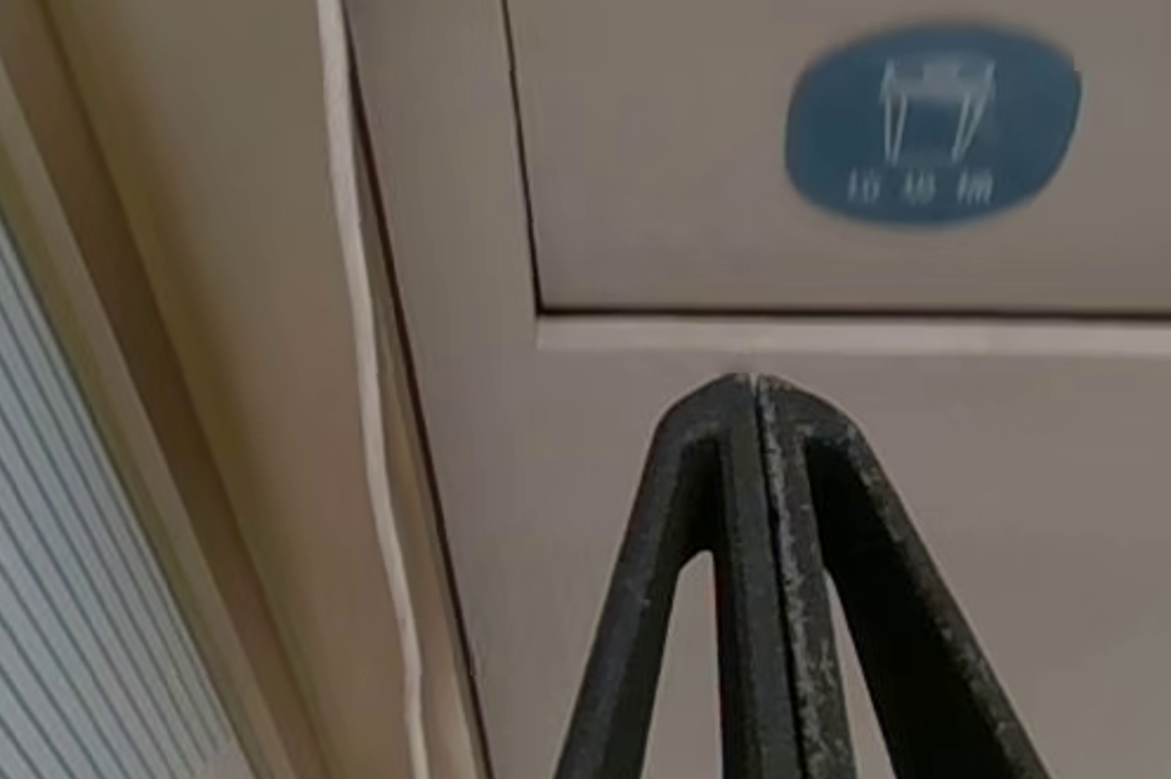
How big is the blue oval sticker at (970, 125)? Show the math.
Real size ≈ 10.0 cm
Edge pixels: (787, 125), (1075, 125)
Size in pixels = 1075 - 787 = 288 px
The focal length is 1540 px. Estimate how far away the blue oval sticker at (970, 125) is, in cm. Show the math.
Distance from the camera = focal length · real size / size in pixels = 1540 · 10.0 / 288 = 53.5 cm
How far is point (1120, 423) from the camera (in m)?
0.643
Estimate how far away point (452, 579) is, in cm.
75.4
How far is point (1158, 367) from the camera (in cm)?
61.4
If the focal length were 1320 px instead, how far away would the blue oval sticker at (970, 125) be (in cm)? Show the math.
Distance from the camera = focal length · real size / size in pixels = 1320 · 10.0 / 288 = 45.8 cm
